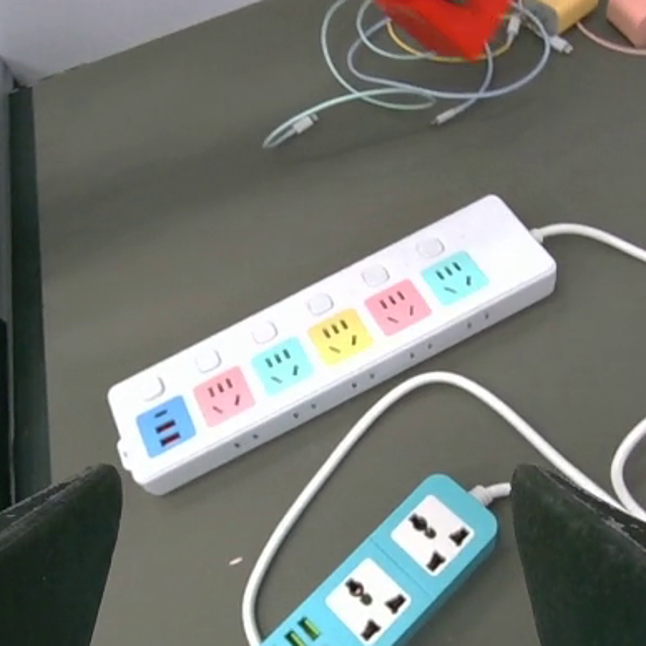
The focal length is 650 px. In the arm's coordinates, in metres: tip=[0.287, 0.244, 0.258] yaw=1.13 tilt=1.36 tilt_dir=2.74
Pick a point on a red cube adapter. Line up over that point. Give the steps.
Red cube adapter: pixel (450, 22)
Spot straight below the gripper: (386, 624)
Error right in the picture ≈ 0.061 m
Error up in the picture ≈ 0.339 m
Picture right, in the arm's axes = (cos(yaw), sin(yaw)) = (cos(1.13), sin(1.13)) = (0.427, 0.904)
Picture up, in the arm's axes = (-sin(yaw), cos(yaw)) = (-0.904, 0.427)
Move = error right · picture right + error up · picture up = 0.061 · (0.427, 0.904) + 0.339 · (-0.904, 0.427) = (-0.280, 0.200) m
Goal = tip + move = (0.287, 0.244) + (-0.280, 0.200) = (0.007, 0.444) m
Distance to move = √((-0.280)² + 0.200²) = 0.344 m
Lined up before the move (within 0.02 m)? 0.344 ≥ 0.02, so no
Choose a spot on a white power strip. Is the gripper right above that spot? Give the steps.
White power strip: pixel (291, 362)
Spot straight below the gripper: (386, 624)
Error right in the picture ≈ -0.055 m
Error up in the picture ≈ 0.162 m
Picture right, in the arm's axes = (cos(yaw), sin(yaw)) = (cos(1.13), sin(1.13)) = (0.427, 0.904)
Picture up, in the arm's axes = (-sin(yaw), cos(yaw)) = (-0.904, 0.427)
Move = error right · picture right + error up · picture up = -0.055 · (0.427, 0.904) + 0.162 · (-0.904, 0.427) = (-0.170, 0.019) m
Goal = tip + move = (0.287, 0.244) + (-0.170, 0.019) = (0.117, 0.263) m
Distance to move = √((-0.170)² + 0.019²) = 0.171 m
Lined up (within 0.02 m)? 0.171 ≥ 0.02, so no
